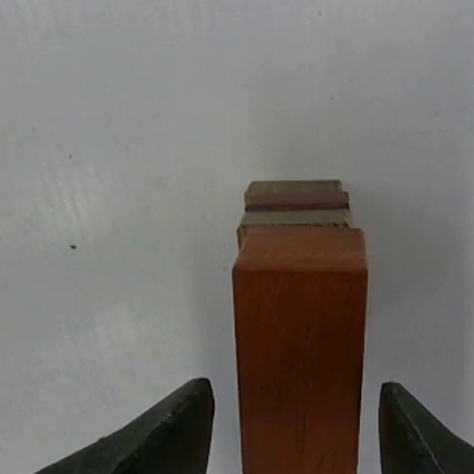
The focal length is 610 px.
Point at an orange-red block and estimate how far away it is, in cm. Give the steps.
Pixel: (300, 306)
Opposite edges: (238, 352), (363, 352)
Apparent size = 363 − 238 = 125 px
Physical size ≈ 2.9 cm
Depth = focal length × physical size ÷ apparent size = 610 × 2.9 ÷ 125 = 14.2 cm
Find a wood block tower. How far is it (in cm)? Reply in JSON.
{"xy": [300, 343], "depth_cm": 14.1}
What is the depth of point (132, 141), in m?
0.194
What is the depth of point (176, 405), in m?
0.123
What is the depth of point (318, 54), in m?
0.180
